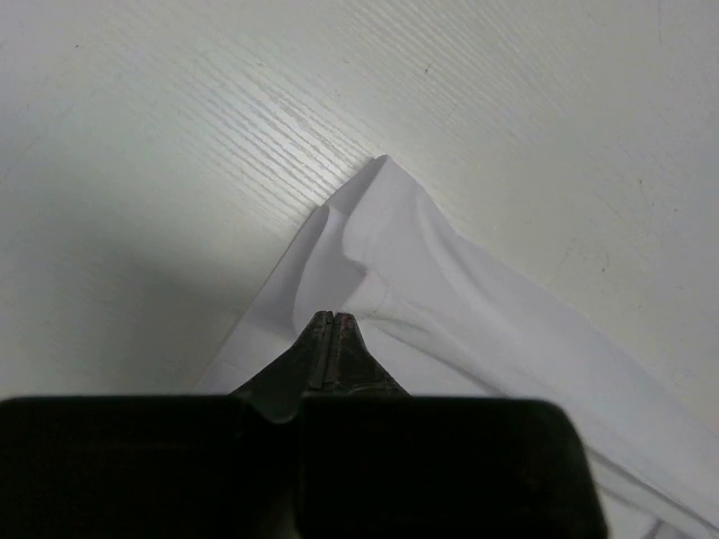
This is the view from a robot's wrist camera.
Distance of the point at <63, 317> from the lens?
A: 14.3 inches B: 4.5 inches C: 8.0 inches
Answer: C
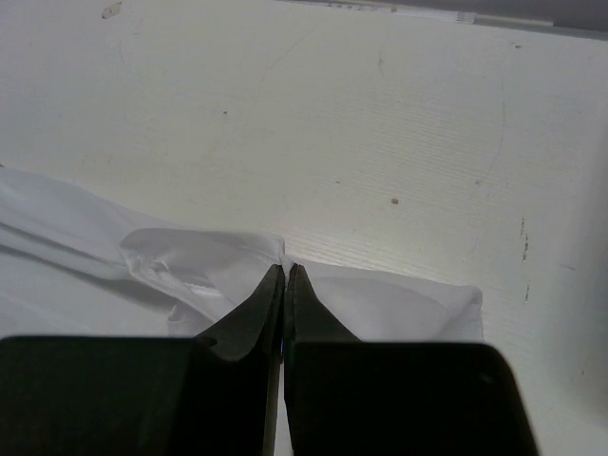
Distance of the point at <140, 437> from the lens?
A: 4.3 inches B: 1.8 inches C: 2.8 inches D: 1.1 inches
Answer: D
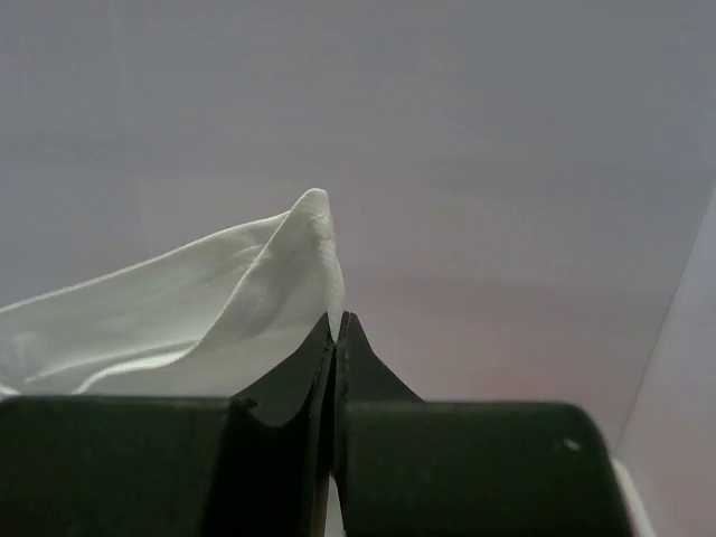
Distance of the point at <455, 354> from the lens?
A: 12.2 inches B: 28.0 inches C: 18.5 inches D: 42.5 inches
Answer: B
